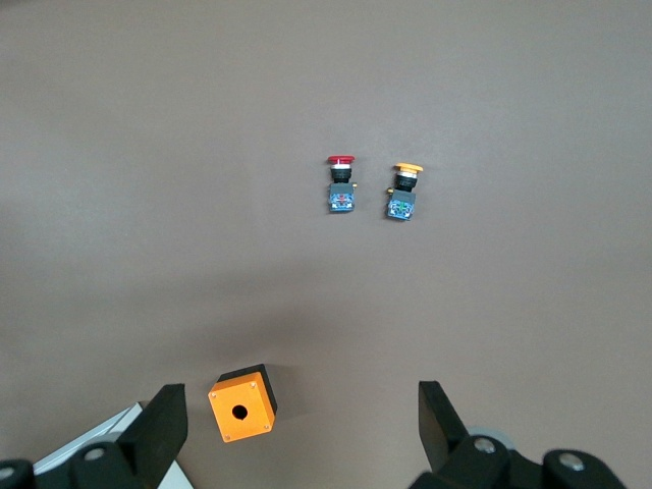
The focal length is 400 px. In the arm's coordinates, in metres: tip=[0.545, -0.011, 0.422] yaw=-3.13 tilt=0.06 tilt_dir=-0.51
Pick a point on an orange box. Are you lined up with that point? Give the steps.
Orange box: at (242, 402)
Where the gripper would land: (333, 261)
Error right in the image ≈ -0.127 m
Error up in the image ≈ -0.191 m
Image right, in the arm's axes = (cos(yaw), sin(yaw)) = (cos(-3.13), sin(-3.13)) = (-1.000, -0.012)
Image up, in the arm's axes = (-sin(yaw), cos(yaw)) = (0.012, -1.000)
Move = error right × image right + error up × image up = -0.127 × (-1.000, -0.012) + (-0.191) × (0.012, -1.000) = (0.125, 0.193) m
Goal = tip + move = (0.545, -0.011) + (0.125, 0.193) = (0.670, 0.182) m
Distance to move = √(0.125² + 0.193²) = 0.230 m
Lined up (within 0.02 m)? 0.230 ≥ 0.02, so no
